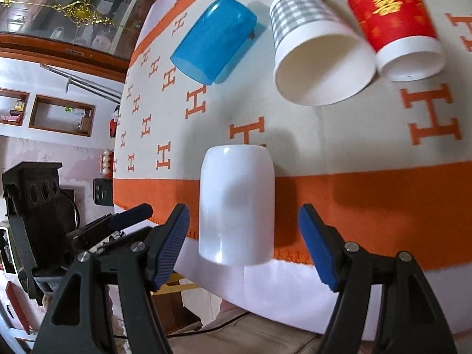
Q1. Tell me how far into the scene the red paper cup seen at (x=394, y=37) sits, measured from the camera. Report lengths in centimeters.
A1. Approximately 7.3 cm.

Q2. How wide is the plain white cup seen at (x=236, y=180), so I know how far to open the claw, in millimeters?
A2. Approximately 56 mm.

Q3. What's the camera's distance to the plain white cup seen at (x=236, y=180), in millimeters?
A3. Approximately 138 mm.

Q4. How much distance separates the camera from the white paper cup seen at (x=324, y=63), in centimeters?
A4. Approximately 12.0 cm.

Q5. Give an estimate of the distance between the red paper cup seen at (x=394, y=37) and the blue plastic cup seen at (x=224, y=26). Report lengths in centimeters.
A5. Approximately 16.7 cm.

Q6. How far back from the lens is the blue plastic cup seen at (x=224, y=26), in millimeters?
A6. Approximately 182 mm.

